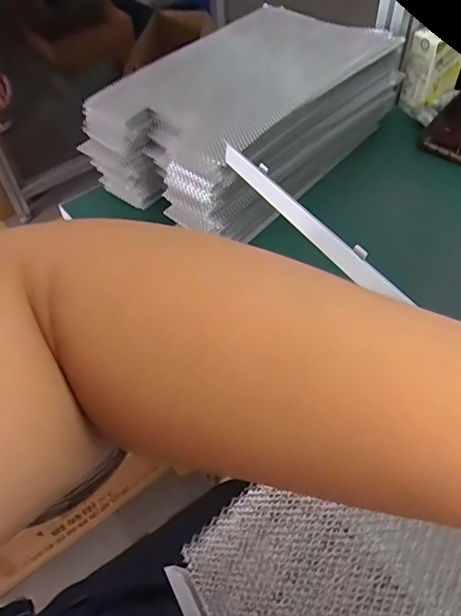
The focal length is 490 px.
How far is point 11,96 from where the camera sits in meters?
2.239

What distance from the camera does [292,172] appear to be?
56.4 cm

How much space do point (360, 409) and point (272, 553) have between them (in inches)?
7.53

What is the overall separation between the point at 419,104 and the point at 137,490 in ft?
2.942

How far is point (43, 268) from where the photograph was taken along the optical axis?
0.561ft

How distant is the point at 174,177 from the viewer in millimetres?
505

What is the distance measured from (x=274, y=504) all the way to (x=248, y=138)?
1.091 feet

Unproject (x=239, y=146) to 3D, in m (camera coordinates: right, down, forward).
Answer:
(0.008, -0.155, 0.469)

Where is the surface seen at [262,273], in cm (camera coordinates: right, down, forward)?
(1.3, -1.4, 19.1)

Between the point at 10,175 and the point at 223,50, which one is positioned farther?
the point at 10,175

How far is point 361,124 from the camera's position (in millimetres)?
634

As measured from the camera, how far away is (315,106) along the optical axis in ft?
1.782

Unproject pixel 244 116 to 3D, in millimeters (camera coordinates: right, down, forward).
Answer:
(14, -198, 507)

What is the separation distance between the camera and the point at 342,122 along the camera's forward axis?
23.57 inches

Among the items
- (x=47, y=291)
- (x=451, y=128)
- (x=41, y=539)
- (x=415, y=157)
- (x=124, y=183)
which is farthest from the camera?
(x=41, y=539)

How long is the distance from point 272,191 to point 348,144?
0.365m

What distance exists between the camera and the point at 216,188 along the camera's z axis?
19.07 inches

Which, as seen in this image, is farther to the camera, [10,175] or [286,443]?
[10,175]

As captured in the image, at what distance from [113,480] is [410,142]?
815mm

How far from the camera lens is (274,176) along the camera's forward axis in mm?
544

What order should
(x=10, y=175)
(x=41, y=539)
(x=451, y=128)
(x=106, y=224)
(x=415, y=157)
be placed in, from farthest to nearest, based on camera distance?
(x=10, y=175), (x=41, y=539), (x=451, y=128), (x=415, y=157), (x=106, y=224)

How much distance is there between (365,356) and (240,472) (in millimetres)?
66

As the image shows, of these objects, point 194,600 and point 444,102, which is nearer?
point 194,600
